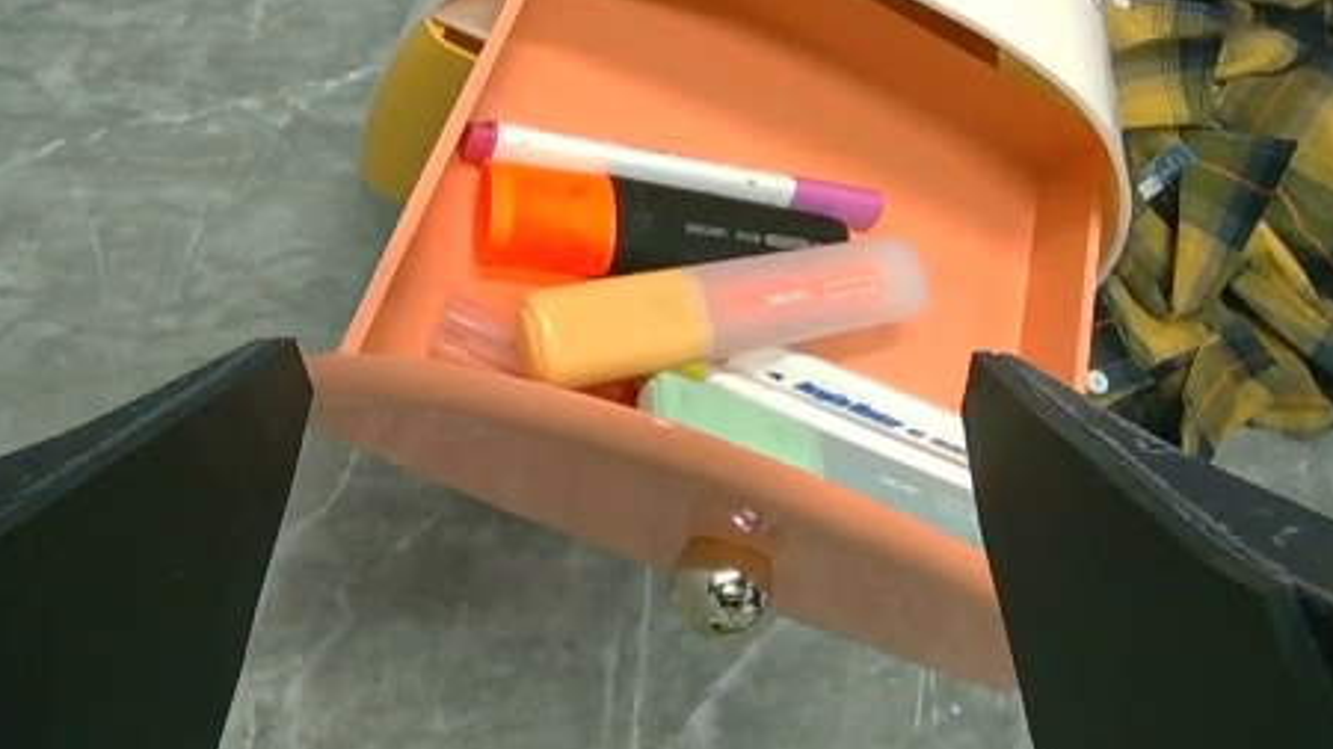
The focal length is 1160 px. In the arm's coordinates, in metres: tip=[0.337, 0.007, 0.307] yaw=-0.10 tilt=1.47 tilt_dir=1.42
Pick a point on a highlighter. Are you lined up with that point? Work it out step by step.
Highlighter: at (605, 330)
Spot straight below the gripper: (273, 731)
Offset right in the picture ≈ 0.032 m
Offset up in the picture ≈ 0.060 m
Picture right, in the arm's axes = (cos(yaw), sin(yaw)) = (cos(-0.10), sin(-0.10)) = (0.995, -0.100)
Picture up, in the arm's axes = (-sin(yaw), cos(yaw)) = (0.100, 0.995)
Move = offset right × picture right + offset up × picture up = 0.032 × (0.995, -0.100) + 0.060 × (0.100, 0.995) = (0.038, 0.056) m
New position = tip + move = (0.337, 0.007) + (0.038, 0.056) = (0.375, 0.063) m
Distance to move = √(0.038² + 0.056²) = 0.068 m
Lined up (within 0.02 m)? 0.068 ≥ 0.02, so no
